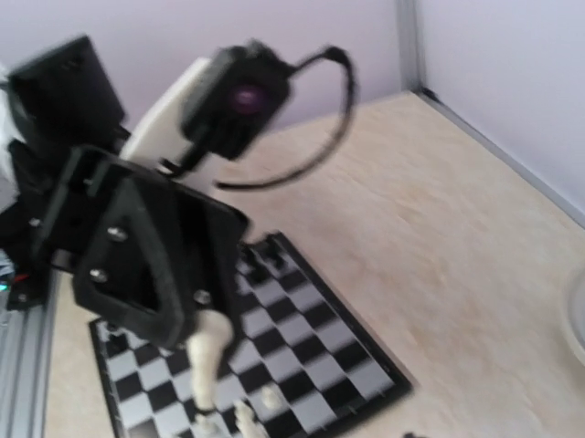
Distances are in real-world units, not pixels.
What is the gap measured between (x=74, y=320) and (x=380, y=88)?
2.424 ft

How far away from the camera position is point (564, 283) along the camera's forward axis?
488mm

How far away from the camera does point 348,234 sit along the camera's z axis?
2.045 feet

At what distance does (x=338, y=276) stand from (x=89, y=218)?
0.398 metres

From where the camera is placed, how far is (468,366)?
0.439m

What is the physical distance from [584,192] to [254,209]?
476 mm

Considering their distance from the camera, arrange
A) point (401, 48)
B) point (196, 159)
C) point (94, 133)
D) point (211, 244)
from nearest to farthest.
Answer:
point (211, 244) < point (196, 159) < point (94, 133) < point (401, 48)

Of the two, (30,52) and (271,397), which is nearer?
(271,397)

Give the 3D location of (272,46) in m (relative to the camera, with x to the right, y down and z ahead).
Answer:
(-0.028, -0.323, 0.838)

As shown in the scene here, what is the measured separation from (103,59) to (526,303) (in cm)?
74.5

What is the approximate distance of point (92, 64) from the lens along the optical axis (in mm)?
255

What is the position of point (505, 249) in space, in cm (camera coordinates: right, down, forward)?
(27.0, 3.8, 54.6)

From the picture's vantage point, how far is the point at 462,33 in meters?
0.736

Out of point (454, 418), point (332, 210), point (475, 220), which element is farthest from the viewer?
point (332, 210)

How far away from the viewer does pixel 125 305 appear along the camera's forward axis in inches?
7.24

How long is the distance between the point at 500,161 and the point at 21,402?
2.442ft

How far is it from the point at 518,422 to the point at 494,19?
561 millimetres

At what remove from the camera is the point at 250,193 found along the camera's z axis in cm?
73.5

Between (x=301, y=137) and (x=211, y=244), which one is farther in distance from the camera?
(x=301, y=137)

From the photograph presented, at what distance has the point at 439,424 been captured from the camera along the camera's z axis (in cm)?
39.9

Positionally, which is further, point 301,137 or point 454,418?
point 301,137

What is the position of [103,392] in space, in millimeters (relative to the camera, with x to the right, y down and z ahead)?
(-202, 190, 473)

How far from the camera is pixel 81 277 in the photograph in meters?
0.198
